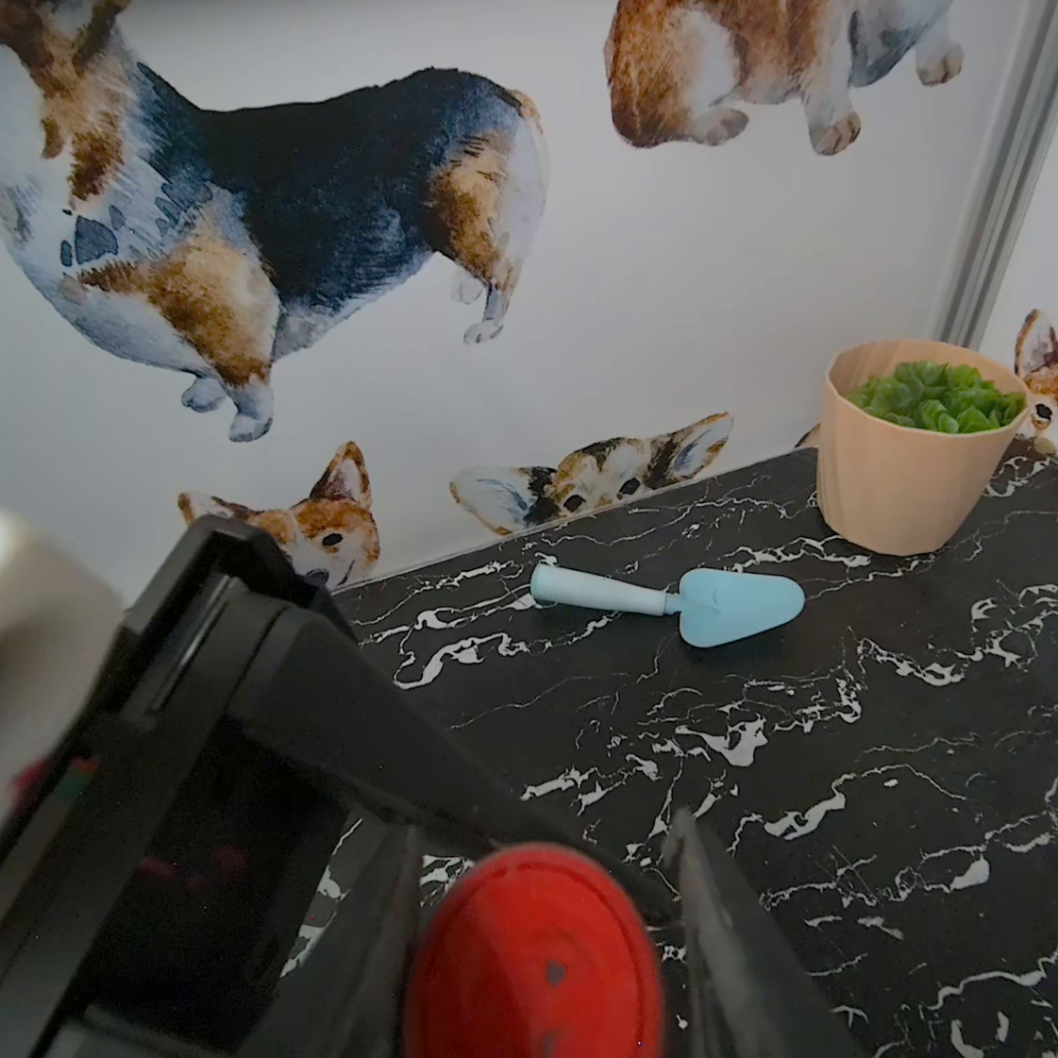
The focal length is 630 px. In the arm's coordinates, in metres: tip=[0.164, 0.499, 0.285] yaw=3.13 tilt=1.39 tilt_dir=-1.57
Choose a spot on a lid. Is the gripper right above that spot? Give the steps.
Lid: at (533, 957)
Spot straight below the gripper: (559, 861)
Gap right in the picture ~ -0.002 m
Gap up in the picture ~ -0.014 m
Picture right, in the arm's axes = (cos(yaw), sin(yaw)) = (cos(3.13), sin(3.13)) = (-1.000, 0.012)
Picture up, in the arm's axes = (-sin(yaw), cos(yaw)) = (-0.012, -1.000)
Move = gap right * picture right + gap up * picture up = -0.002 * (-1.000, 0.012) + (-0.014) * (-0.012, -1.000) = (0.002, 0.014) m
Goal = tip + move = (0.164, 0.499) + (0.002, 0.014) = (0.166, 0.513) m
Length of the move = sqrt(0.002**2 + 0.014**2) = 0.014 m
Lined up (within 0.02 m)? 0.014 < 0.02, so yes
